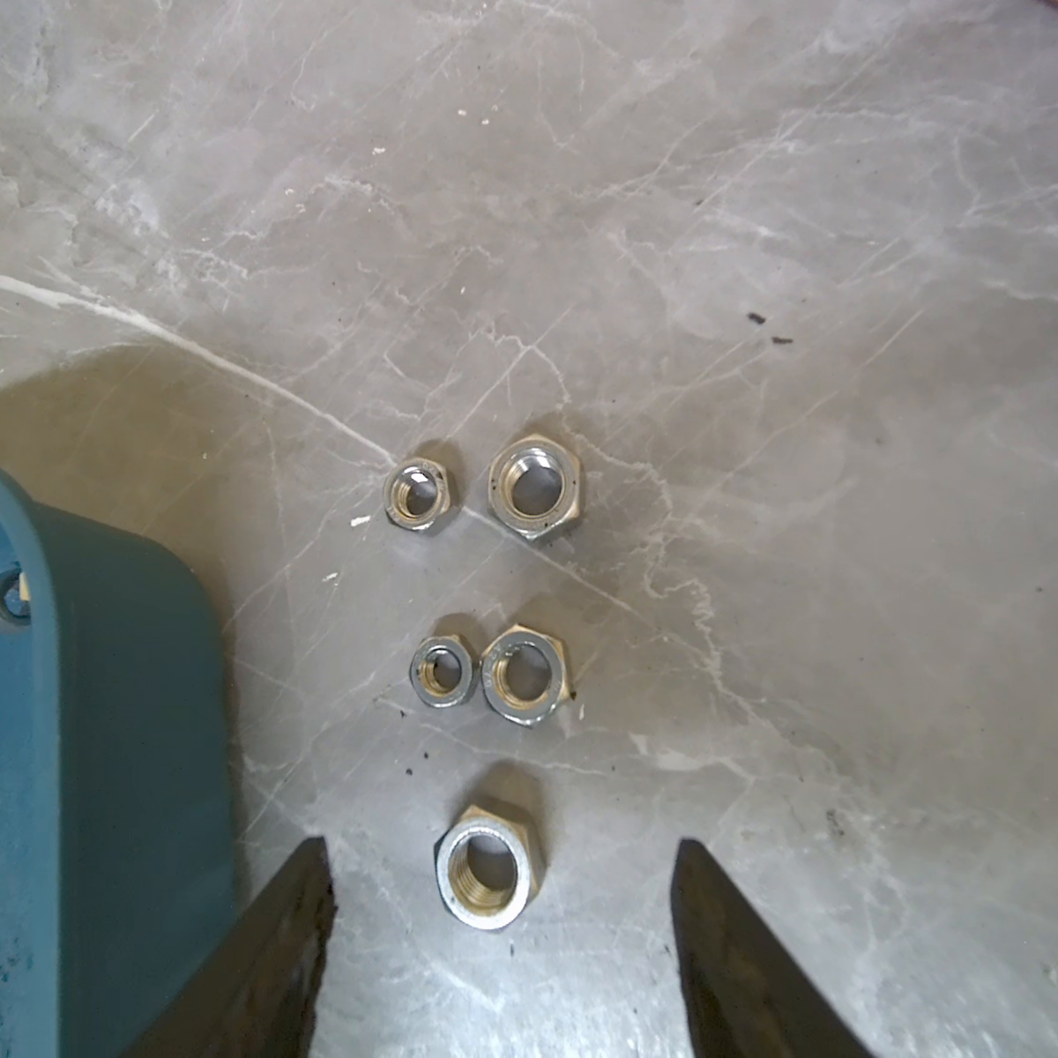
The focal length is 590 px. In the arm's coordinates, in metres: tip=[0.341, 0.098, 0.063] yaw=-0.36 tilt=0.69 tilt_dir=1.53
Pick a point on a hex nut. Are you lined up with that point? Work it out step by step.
Hex nut: at (434, 689)
Spot straight below the gripper: (550, 792)
Error right in the picture ≈ -0.029 m
Error up in the picture ≈ 0.024 m
Picture right, in the arm's axes = (cos(yaw), sin(yaw)) = (cos(-0.36), sin(-0.36)) = (0.936, -0.352)
Picture up, in the arm's axes = (-sin(yaw), cos(yaw)) = (0.352, 0.936)
Move = error right × picture right + error up × picture up = -0.029 × (0.936, -0.352) + 0.024 × (0.352, 0.936) = (-0.019, 0.033) m
Target = tip + move = (0.341, 0.098) + (-0.019, 0.033) = (0.322, 0.131) m
Length of the move = √((-0.019)² + 0.033²) = 0.038 m
Lined up (within 0.02 m)? 0.038 ≥ 0.02, so no
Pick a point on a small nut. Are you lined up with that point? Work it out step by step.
Small nut: at (522, 711)
Spot straight below the gripper: (550, 792)
Error right in the picture ≈ -0.005 m
Error up in the picture ≈ 0.019 m
Picture right, in the arm's axes = (cos(yaw), sin(yaw)) = (cos(-0.36), sin(-0.36)) = (0.936, -0.352)
Picture up, in the arm's axes = (-sin(yaw), cos(yaw)) = (0.352, 0.936)
Move = error right × picture right + error up × picture up = -0.005 × (0.936, -0.352) + 0.019 × (0.352, 0.936) = (0.002, 0.020) m
Target = tip + move = (0.341, 0.098) + (0.002, 0.020) = (0.343, 0.118) m
Length of the move = √(0.002² + 0.020²) = 0.02010 m
Lined up (within 0.02 m)? 0.02010 ≥ 0.02, so no
